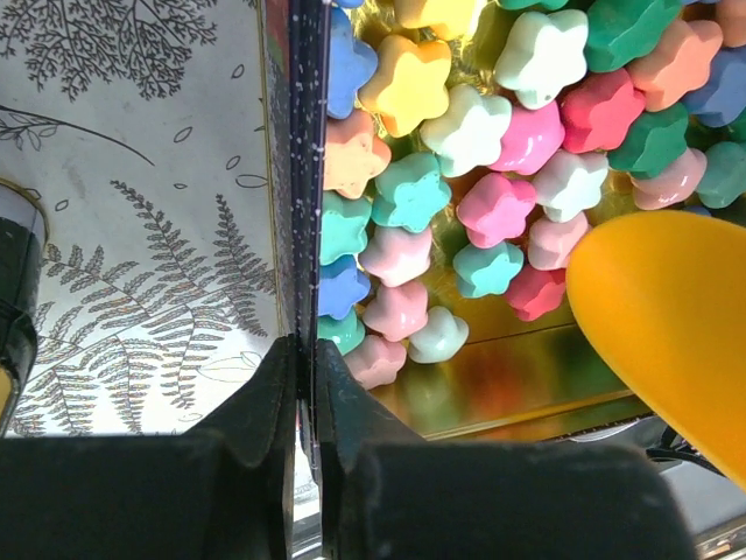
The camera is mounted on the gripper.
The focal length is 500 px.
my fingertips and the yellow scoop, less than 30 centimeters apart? Yes.
